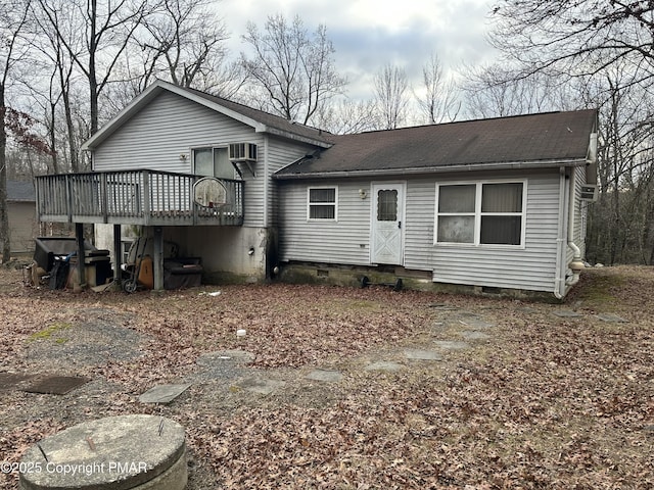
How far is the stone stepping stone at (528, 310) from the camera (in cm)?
824.2
